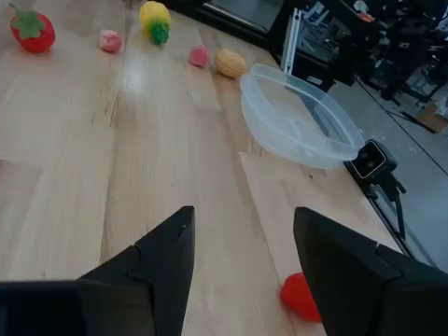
Is the red toy strawberry at pixel column 32, row 27 positioned to the left or right of the gripper in this frame? Use a full sentence.
Measured against the claw, the red toy strawberry at pixel column 32, row 27 lies left.
Depth of the red toy strawberry at pixel column 32, row 27 from the viewer? Use a full sentence.
In this image, the depth of the red toy strawberry at pixel column 32, row 27 is roughly 29.9 cm.
In the end effector frame, what up/down move lines me up with the red toy strawberry at pixel column 32, row 27? Use a full sentence.
In the wrist camera image, the vertical offset of the red toy strawberry at pixel column 32, row 27 from the gripper's pointing line is 8.8 cm up.
